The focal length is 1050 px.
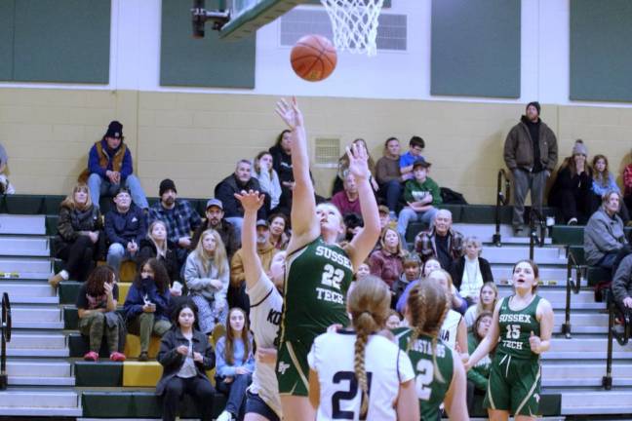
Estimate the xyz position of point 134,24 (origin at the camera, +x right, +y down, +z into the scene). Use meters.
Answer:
(-2.56, -2.61, 14.76)

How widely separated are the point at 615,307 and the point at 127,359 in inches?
229

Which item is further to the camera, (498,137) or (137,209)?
(498,137)

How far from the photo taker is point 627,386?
12.3m

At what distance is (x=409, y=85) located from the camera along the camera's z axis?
15258 mm

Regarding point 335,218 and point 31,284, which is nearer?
point 335,218

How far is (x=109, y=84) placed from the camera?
1472cm

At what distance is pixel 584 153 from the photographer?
15062 mm

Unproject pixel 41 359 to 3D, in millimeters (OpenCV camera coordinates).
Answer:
(-3068, 1662, 11734)

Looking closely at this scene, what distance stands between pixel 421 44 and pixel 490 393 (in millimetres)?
7367

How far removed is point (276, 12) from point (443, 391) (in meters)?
3.94

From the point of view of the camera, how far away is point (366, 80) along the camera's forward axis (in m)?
15.2

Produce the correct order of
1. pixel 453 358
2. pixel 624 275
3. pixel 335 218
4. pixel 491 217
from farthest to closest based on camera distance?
1. pixel 491 217
2. pixel 624 275
3. pixel 335 218
4. pixel 453 358

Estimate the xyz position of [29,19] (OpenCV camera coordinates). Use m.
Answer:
(-3.99, -2.67, 14.62)

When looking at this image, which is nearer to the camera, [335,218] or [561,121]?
[335,218]

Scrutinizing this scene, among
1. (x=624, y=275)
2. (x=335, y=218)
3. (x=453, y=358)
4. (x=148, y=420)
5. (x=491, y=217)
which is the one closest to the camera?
(x=453, y=358)

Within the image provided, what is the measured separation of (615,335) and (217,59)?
21.6ft

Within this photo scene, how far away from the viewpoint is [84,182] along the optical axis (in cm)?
1371

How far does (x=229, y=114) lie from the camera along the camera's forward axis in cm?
1489

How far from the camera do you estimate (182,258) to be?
486 inches

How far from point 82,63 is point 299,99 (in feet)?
10.2

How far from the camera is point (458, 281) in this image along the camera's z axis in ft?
40.5

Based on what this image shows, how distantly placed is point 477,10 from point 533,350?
784 centimetres
